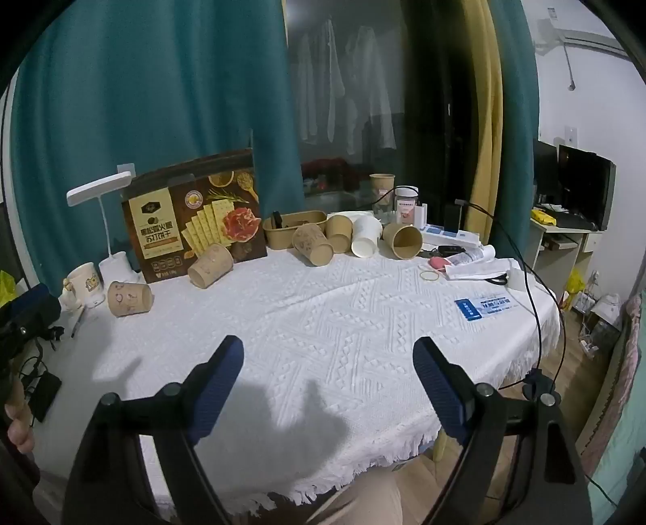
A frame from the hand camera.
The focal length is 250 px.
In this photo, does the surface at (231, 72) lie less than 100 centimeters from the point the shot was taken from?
yes
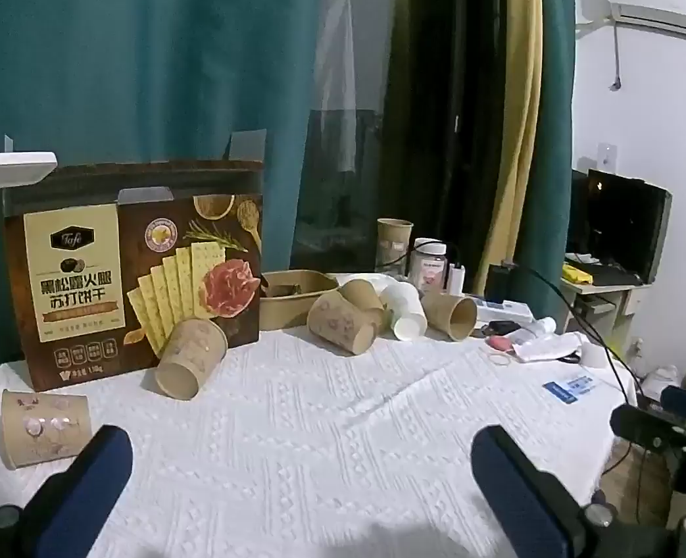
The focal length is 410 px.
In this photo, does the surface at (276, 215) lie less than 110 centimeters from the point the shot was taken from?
yes
